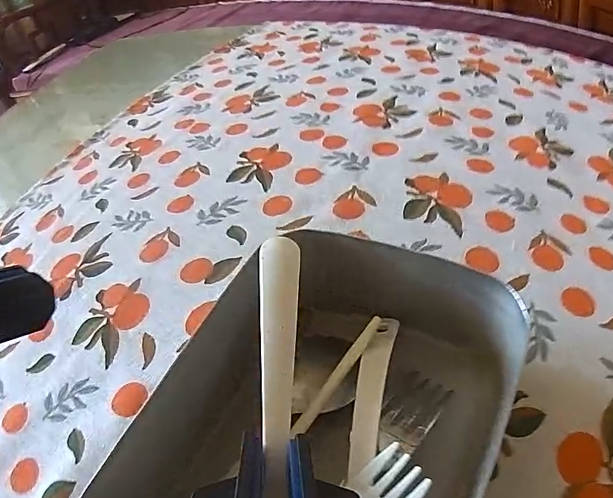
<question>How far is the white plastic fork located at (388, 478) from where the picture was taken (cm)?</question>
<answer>about 15.4 cm</answer>
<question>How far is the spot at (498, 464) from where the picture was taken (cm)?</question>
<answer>about 17.4 cm</answer>
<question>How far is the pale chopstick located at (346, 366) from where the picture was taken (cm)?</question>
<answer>about 19.7 cm</answer>
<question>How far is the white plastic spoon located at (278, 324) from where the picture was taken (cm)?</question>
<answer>about 14.0 cm</answer>
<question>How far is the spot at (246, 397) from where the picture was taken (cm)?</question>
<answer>about 21.1 cm</answer>
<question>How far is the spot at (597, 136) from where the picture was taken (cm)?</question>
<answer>about 34.9 cm</answer>
